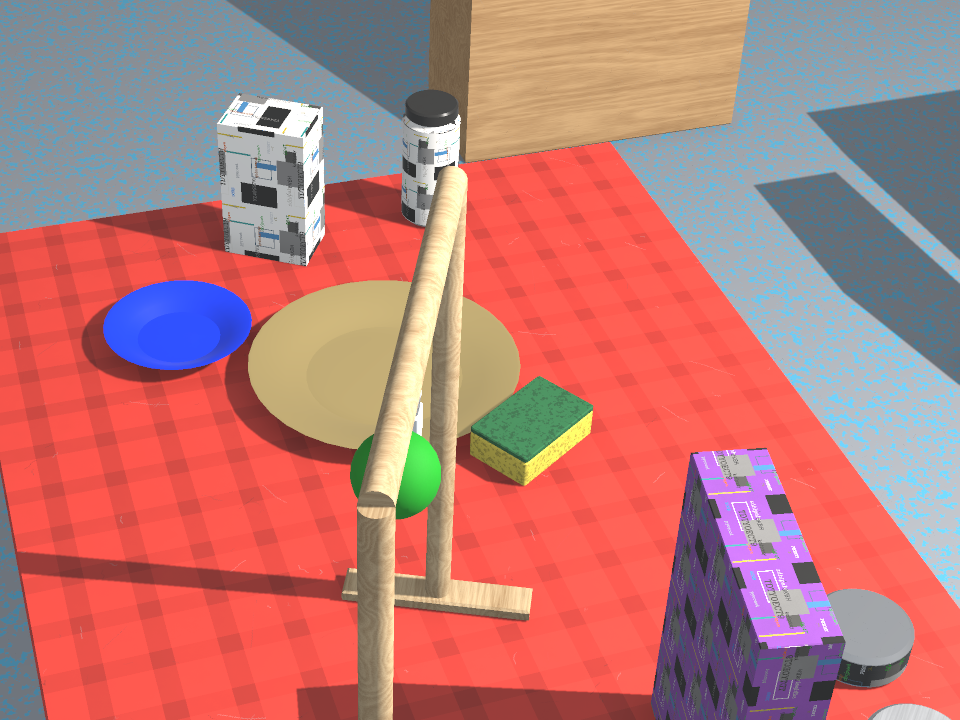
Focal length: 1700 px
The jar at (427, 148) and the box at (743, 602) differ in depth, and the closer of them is the box.
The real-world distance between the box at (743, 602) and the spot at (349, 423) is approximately 2.0 ft.
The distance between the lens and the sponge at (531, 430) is 5.2 ft.
